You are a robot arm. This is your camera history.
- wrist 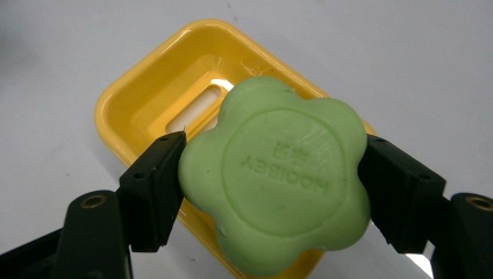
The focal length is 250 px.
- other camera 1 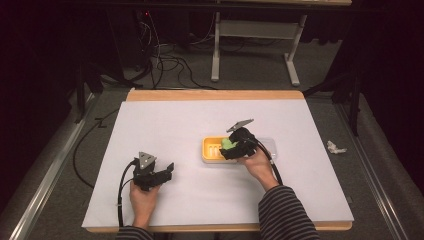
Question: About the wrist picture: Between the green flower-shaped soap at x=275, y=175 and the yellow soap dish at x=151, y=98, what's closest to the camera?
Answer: The green flower-shaped soap.

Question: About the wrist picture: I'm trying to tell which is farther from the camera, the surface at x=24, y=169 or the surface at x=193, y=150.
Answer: The surface at x=24, y=169.

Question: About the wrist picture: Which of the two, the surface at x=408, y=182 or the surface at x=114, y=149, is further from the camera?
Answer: The surface at x=114, y=149.

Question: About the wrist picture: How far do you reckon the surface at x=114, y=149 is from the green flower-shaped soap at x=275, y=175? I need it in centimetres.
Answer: 8.6 centimetres.

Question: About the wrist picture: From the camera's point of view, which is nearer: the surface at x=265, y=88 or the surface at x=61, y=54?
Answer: The surface at x=265, y=88.

